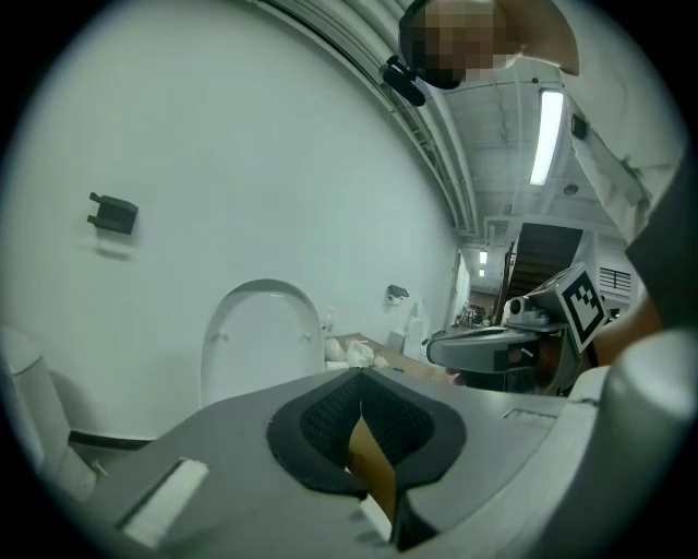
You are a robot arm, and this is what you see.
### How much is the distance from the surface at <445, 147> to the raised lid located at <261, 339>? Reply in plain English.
Somewhere around 2.07 m.

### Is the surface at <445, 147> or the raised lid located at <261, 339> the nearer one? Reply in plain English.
Going with the raised lid located at <261, 339>.

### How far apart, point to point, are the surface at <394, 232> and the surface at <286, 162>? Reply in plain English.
0.99 m or so.

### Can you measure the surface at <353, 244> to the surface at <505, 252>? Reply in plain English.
It's about 4.50 m.

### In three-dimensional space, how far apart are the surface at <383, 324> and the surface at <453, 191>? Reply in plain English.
Close to 2.09 m.

